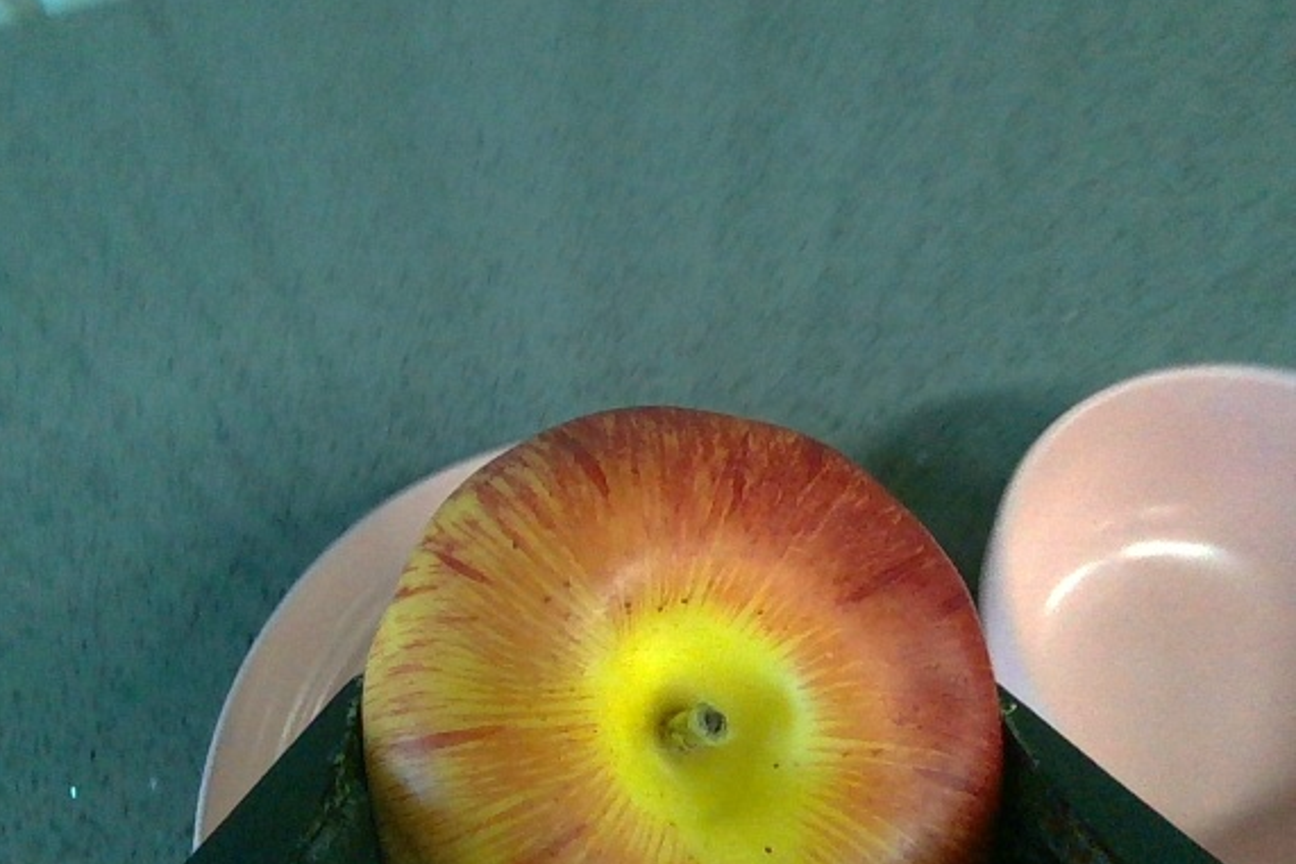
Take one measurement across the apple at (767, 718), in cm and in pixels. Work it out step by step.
Physical span ~ 5.9 cm
Edge pixels: (364, 718), (999, 718)
Span in the image = 999 - 364 = 635 px
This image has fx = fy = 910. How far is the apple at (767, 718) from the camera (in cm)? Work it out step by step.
Distance from the camera = focal length * physical span / span in the image = 910 * 5.9 / 635 = 8.5 cm
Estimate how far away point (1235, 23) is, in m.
0.375
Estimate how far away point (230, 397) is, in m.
0.307
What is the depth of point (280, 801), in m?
0.075
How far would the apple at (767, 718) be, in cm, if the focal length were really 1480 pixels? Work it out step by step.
Distance from the camera = focal length * physical span / span in the image = 1480 * 5.9 / 635 = 13.8 cm
